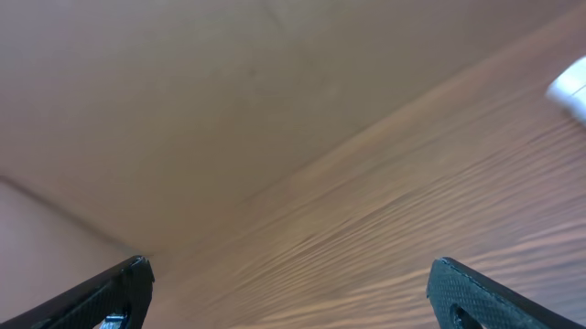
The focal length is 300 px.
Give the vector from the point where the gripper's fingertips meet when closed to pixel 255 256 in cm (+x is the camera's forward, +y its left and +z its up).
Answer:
(43.2, 6.1, -13.0)

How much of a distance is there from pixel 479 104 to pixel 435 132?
6.8 centimetres

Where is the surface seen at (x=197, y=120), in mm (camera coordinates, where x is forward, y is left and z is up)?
(673, 211, 98)

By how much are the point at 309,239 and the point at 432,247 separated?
0.20 metres

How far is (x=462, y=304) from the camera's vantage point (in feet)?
0.26

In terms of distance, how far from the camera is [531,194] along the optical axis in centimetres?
26.8

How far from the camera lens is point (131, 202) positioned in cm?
86.7

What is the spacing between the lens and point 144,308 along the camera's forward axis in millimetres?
91

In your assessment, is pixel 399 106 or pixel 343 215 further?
pixel 399 106

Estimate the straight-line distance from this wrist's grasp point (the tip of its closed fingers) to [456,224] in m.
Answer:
0.27

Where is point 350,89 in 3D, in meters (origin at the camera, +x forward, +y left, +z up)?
(0.576, -0.116, 0.144)

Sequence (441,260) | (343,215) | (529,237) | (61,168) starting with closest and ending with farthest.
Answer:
(441,260)
(529,237)
(343,215)
(61,168)

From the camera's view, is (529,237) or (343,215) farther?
(343,215)

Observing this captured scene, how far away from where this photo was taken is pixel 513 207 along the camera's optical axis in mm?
270

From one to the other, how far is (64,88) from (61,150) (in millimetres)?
203

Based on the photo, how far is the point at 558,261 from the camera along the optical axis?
216 mm

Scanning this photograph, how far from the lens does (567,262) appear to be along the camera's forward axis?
21.2 centimetres

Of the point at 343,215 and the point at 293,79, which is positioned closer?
the point at 343,215

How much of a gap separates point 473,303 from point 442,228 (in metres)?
0.26

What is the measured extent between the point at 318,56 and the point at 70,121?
24.54 inches

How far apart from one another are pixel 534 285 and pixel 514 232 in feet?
0.17

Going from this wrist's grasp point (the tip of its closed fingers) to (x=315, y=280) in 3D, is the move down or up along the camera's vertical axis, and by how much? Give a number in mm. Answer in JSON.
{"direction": "down", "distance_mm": 113}

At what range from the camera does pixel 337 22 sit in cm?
51.7

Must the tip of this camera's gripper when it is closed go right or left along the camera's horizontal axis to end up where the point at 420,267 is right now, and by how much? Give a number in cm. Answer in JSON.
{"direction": "right", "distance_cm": 12.8}

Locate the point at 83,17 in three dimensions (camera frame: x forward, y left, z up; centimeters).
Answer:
(57.1, 40.1, 28.3)

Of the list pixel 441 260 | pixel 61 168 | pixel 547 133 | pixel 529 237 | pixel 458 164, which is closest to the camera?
pixel 441 260

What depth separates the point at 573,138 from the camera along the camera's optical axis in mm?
283
